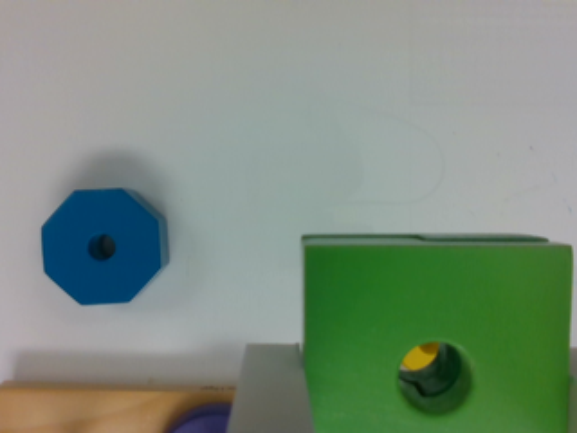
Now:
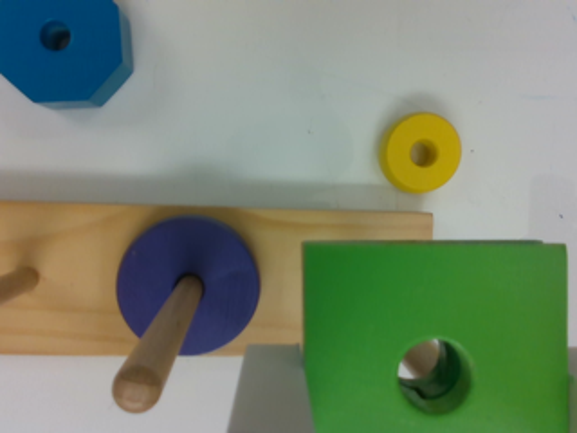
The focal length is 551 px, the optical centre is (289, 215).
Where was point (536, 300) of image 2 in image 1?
moved
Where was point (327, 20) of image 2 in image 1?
[342, 215]
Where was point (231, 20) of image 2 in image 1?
[256, 216]
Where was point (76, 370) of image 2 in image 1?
out of view
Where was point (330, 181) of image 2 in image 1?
hidden
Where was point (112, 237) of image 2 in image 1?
[148, 420]
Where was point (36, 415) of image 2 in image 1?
out of view
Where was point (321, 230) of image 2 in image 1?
hidden
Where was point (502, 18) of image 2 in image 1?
[502, 211]
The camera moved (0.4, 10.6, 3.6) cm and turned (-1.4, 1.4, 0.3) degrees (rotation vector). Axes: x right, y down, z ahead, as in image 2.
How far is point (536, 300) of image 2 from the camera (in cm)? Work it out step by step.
Same point in image 1: it moved, so can't triangulate
Depth ≈ 11.8 cm
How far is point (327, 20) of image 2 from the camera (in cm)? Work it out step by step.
Same point in image 1: (342, 215)
Lens distortion: small
Without the rotation = (342, 215) rotated by (1.4, -1.4, -0.3) degrees = (328, 201)
Parallax in y = 201 - 20 = 181 px
Pixels from centre = 201 - 215 = -14 px
Depth = (focal length * move down - pixels from centre * move ahead) / parallax = (551 * 10.6 - (-14) * 3.6) / 181 = (5840.6 - (-50.4)) / 181 = 5891 / 181 = 32.5 cm
